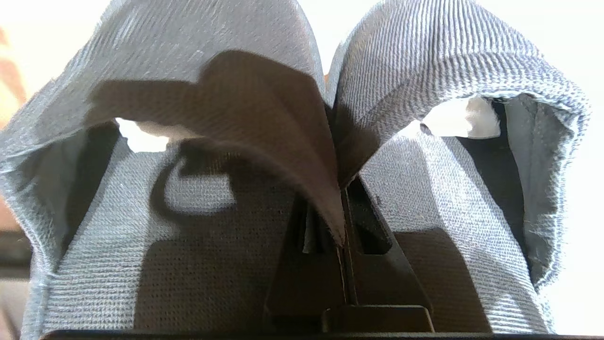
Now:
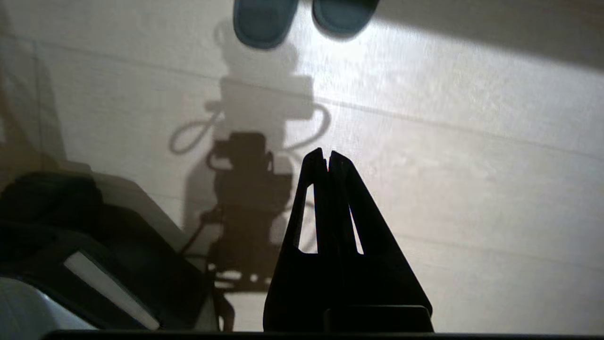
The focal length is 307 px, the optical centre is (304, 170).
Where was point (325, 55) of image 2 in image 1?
[327, 31]
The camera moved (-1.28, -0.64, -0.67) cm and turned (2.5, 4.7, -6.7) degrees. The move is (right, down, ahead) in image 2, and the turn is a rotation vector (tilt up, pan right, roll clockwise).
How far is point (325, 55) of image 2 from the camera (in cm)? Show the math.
Match in image 1: (327, 31)
Lens distortion: small
Corrected for the turn = (327, 31) rotated by (-2.5, -4.7, 6.7) degrees = (317, 50)
Disparity in x = 317 − 325 = -8 px, too small to triangulate
Depth ≈ 42.8 cm
